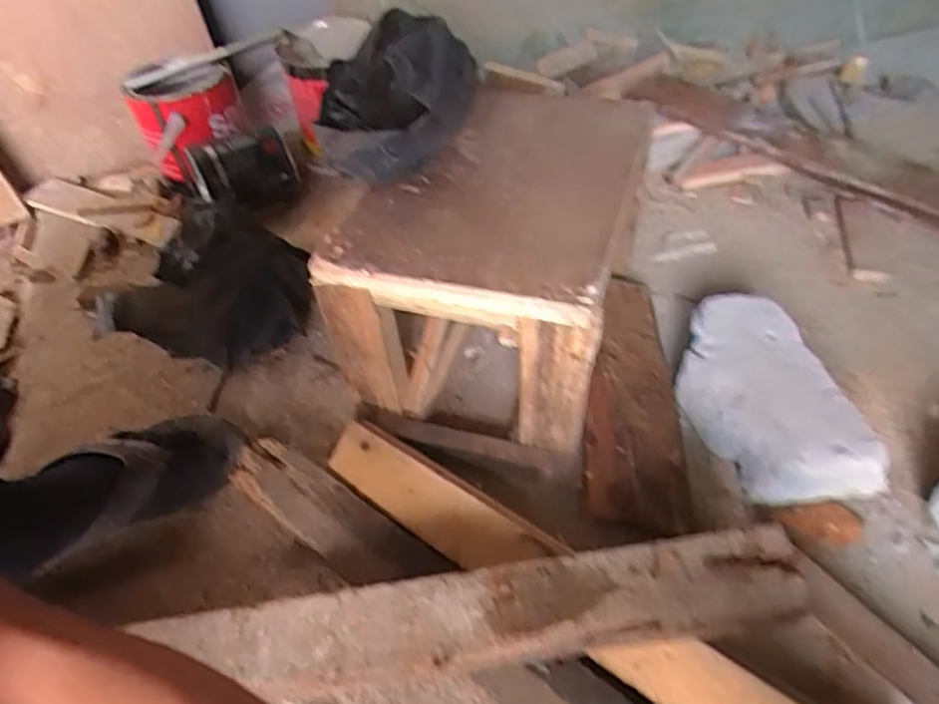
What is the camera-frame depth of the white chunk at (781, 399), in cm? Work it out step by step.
Edges: (701, 299), (848, 499)
True size parallel to the image plane ≈ 23.8 cm
Size in pixels = √((848 - 701)² + (499 - 299)²) = 248 px
Focal length ≈ 620 px
Depth = focal length × true size / size in pixels = 620 × 23.8 / 248 = 59.5 cm
